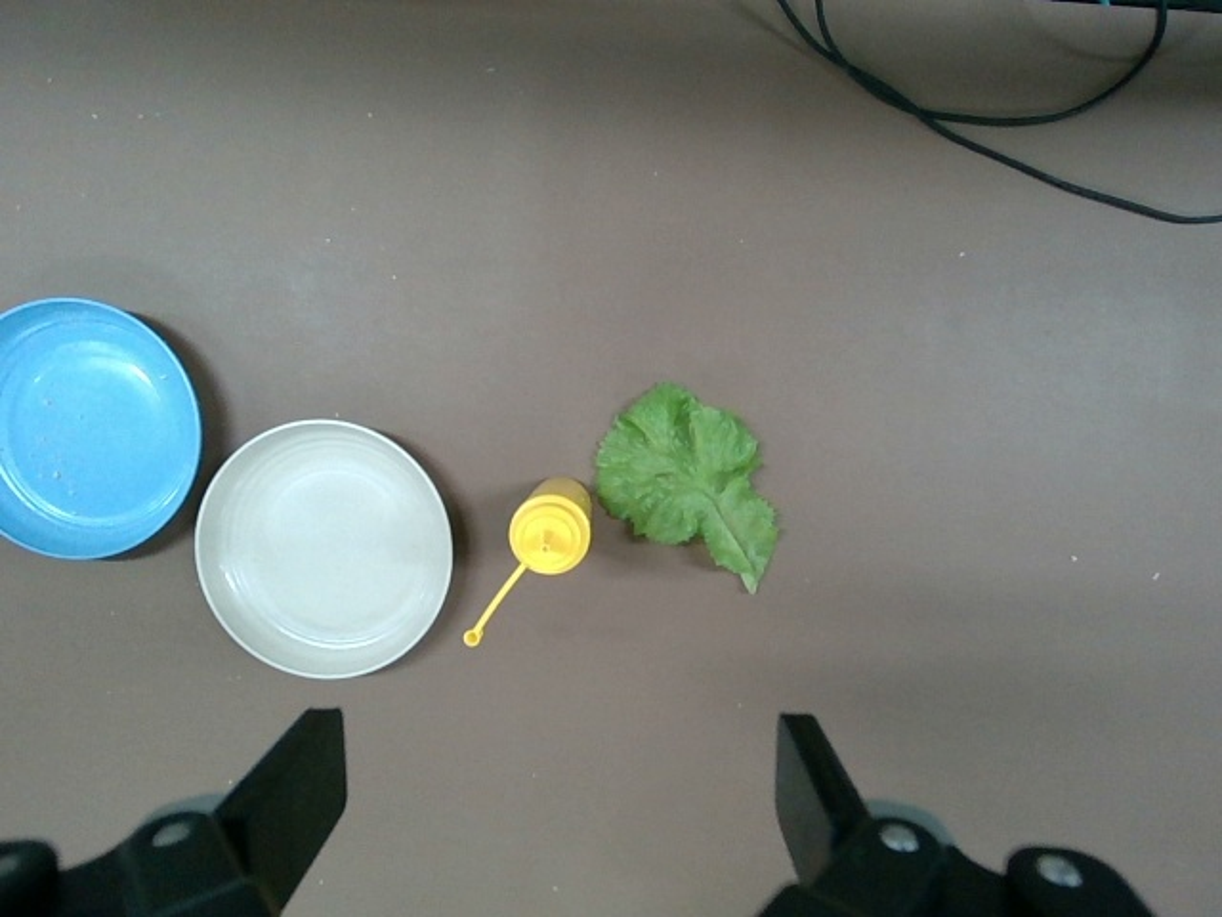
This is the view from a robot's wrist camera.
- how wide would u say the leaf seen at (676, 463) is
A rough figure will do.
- 6 inches
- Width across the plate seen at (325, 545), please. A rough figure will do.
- 8 inches
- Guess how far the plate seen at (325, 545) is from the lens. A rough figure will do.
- 23 inches
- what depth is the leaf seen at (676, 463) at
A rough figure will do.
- 22 inches
